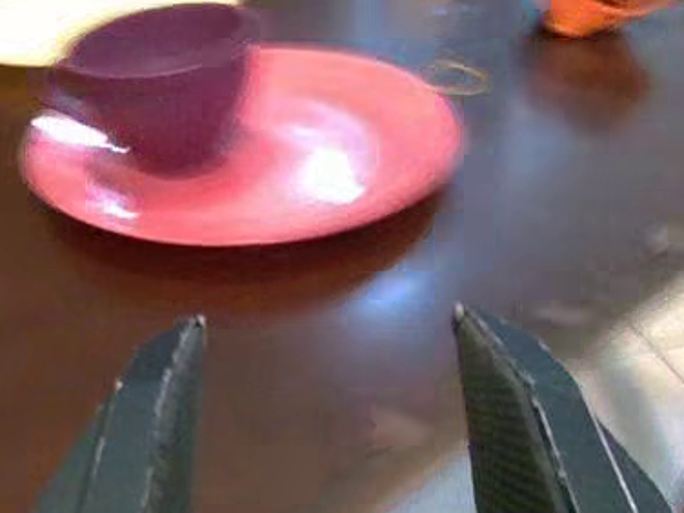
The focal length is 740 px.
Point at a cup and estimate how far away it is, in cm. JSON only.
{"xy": [157, 77], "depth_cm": 31.9}
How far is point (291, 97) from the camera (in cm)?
43.2
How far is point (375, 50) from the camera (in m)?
0.502
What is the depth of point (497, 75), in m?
0.456
